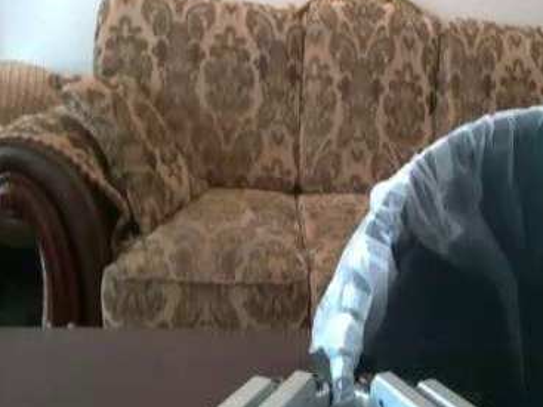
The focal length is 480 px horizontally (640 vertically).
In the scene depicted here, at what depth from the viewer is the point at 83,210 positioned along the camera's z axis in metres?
1.276

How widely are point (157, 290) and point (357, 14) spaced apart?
110.6cm

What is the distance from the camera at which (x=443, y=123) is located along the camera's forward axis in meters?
1.835

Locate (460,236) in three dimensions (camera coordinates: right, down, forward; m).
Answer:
(0.099, 0.013, 0.242)

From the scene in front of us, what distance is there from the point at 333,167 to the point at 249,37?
18.84 inches

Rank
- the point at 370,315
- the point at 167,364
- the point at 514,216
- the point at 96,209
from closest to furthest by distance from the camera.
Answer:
the point at 370,315 < the point at 514,216 < the point at 167,364 < the point at 96,209

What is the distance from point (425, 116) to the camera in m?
1.836

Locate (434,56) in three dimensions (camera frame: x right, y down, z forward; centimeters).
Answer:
(64.5, -43.3, 184.3)

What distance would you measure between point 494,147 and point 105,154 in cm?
128.0

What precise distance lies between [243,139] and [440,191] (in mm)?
1575

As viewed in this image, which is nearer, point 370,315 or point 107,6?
point 370,315

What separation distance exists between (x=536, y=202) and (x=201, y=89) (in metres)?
1.618

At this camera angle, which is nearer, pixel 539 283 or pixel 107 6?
pixel 539 283

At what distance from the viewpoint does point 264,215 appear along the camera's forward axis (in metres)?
1.536

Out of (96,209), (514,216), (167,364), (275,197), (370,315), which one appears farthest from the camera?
(275,197)

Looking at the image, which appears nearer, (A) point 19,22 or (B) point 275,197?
(B) point 275,197

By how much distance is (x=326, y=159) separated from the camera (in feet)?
5.970

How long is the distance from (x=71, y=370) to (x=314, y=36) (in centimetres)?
133.8

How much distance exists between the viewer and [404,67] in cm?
182.2

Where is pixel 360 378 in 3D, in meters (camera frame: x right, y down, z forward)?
(0.037, 0.053, 0.193)

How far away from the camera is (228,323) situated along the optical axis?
1.260 m

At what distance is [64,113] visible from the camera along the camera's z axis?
4.583ft

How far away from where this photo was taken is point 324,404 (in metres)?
0.184
